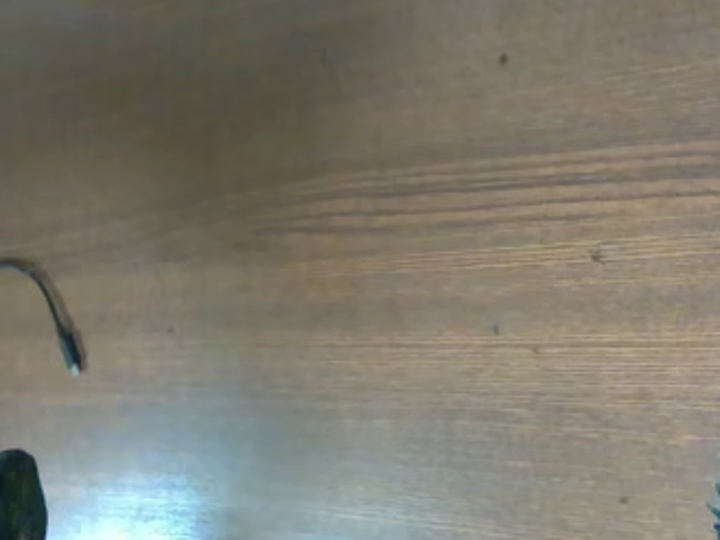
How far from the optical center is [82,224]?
1.823ft

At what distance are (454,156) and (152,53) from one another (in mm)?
257

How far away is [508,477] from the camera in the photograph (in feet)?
1.276

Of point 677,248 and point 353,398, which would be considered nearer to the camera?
point 677,248

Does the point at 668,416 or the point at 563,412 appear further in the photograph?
the point at 563,412

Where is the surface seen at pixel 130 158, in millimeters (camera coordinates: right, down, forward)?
(-170, -84, 533)

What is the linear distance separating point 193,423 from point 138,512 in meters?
0.084

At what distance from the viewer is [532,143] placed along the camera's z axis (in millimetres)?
385

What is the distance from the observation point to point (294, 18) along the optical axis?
0.464 m

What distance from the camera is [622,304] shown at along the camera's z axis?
0.361m

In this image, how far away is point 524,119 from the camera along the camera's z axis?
38.7 cm

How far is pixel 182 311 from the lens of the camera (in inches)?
19.83

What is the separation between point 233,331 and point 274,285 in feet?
0.148

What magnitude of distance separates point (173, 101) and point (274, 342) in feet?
0.630

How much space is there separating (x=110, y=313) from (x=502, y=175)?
0.314 meters

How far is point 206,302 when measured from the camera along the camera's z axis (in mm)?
494

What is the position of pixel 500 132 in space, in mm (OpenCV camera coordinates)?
(79, -78, 394)

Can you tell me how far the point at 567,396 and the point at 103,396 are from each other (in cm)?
34.2

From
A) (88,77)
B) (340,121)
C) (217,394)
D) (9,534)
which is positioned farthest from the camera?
(88,77)

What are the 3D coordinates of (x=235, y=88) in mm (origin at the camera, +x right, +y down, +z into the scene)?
(-85, -125, 486)

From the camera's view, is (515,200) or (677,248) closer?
(677,248)

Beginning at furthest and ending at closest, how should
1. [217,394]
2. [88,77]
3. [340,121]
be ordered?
[88,77] → [217,394] → [340,121]

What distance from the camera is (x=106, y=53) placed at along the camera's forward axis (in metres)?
0.550
